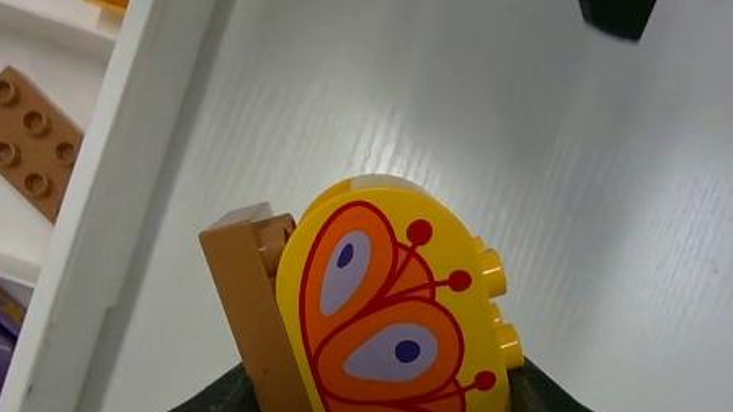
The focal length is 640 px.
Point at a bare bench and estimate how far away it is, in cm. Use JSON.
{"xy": [675, 223], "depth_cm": 25.8}
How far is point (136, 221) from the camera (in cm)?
23.8
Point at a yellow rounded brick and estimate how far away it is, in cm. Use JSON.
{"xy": [399, 339], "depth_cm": 11.8}
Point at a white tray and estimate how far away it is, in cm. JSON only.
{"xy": [137, 141], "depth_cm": 21.5}
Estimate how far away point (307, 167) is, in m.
0.252
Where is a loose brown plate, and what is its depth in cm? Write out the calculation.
Position in the image: (23, 141)
Opposite edges: (0, 173), (59, 110)
Size in the image = sqrt((59 - 0)^2 + (173 - 110)^2) = 86 px
True size ≈ 3.2 cm
Distance = focal length * true size / size in the image = 640 * 3.2 / 86 = 23.8 cm
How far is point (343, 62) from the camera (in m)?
0.252
